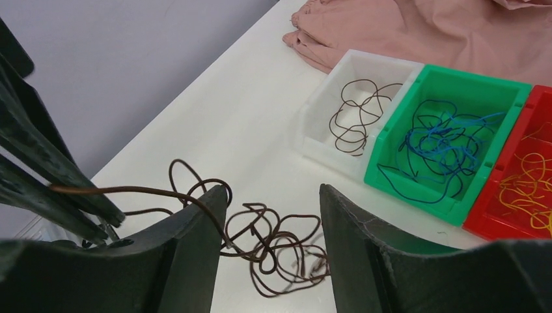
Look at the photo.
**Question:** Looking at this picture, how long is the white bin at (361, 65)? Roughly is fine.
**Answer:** 0.19 metres

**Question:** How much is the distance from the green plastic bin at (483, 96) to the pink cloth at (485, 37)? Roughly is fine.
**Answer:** 0.18 metres

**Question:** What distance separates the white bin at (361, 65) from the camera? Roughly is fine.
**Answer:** 0.45 metres

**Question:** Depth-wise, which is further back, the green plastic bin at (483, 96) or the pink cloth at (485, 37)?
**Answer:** the pink cloth

